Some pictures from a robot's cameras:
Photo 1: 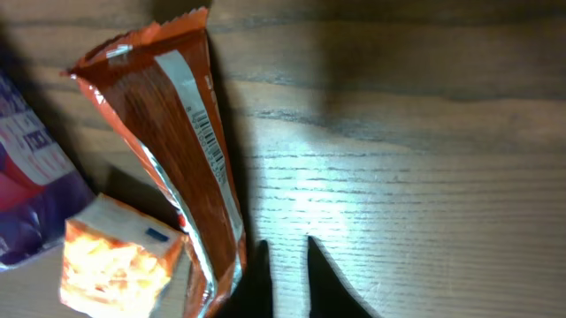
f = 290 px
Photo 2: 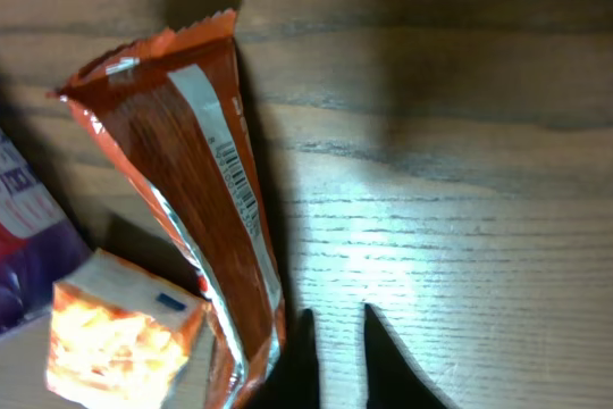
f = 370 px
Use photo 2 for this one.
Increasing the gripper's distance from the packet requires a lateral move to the right.
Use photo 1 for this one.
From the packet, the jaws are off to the right as seen in the photo.
